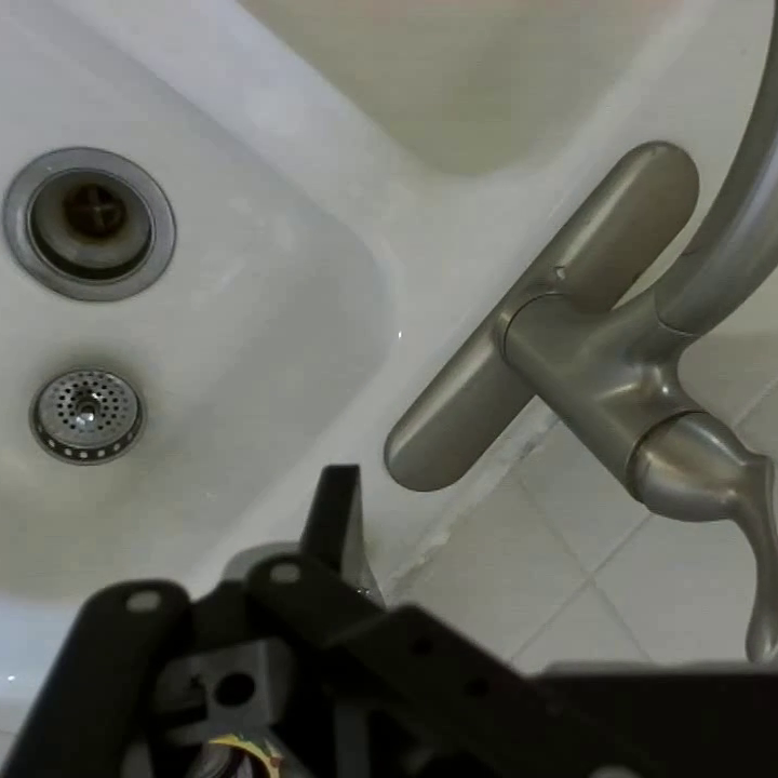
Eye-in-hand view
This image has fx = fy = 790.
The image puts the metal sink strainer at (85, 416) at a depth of 61 centimetres.
